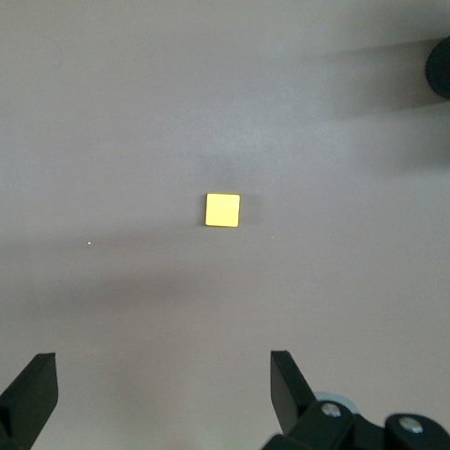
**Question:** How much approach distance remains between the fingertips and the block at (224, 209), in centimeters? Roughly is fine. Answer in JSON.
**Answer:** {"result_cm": 40}

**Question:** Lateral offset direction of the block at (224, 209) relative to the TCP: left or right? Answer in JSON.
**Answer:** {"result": "right"}

